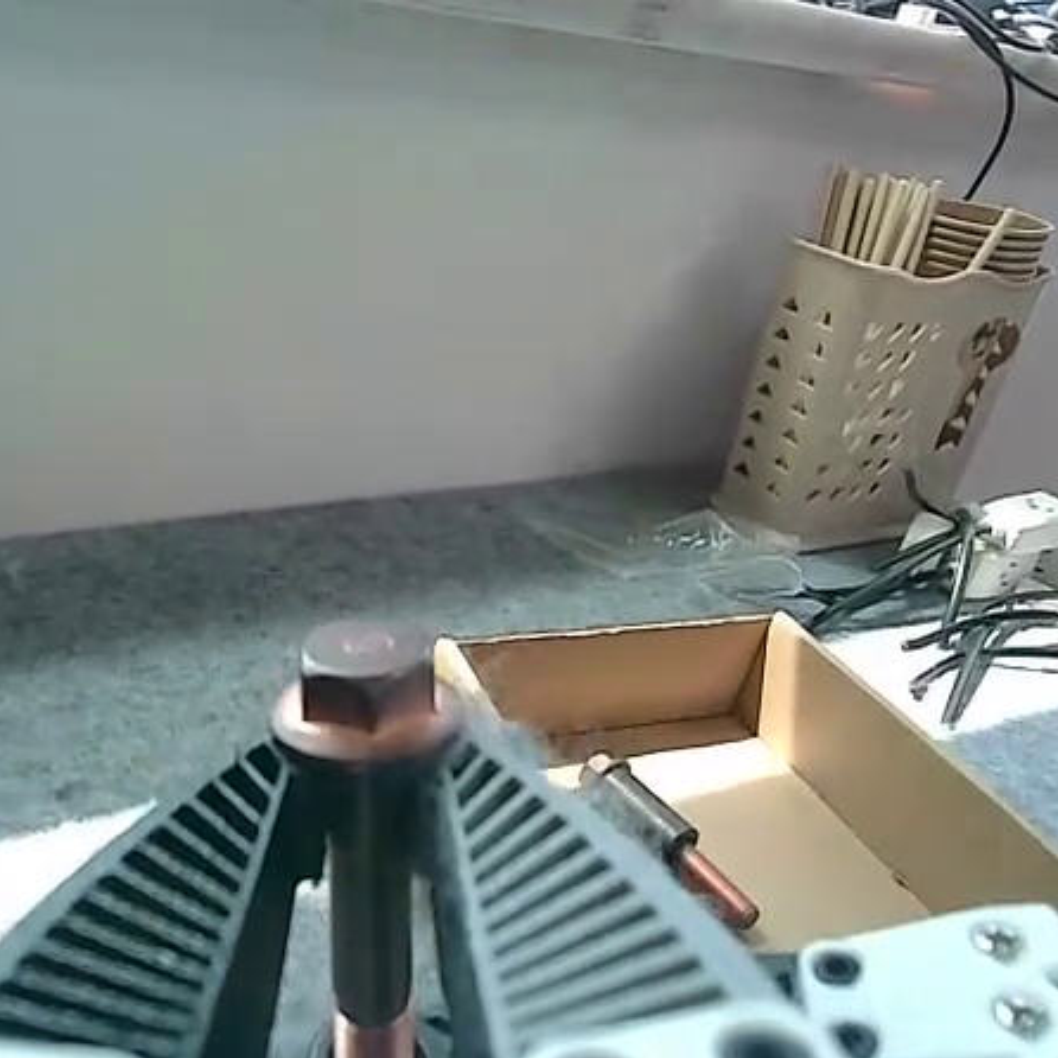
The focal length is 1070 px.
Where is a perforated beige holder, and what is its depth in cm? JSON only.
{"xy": [883, 361], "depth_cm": 56.2}
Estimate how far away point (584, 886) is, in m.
0.091
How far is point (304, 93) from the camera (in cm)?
46.3
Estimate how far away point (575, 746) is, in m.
0.413
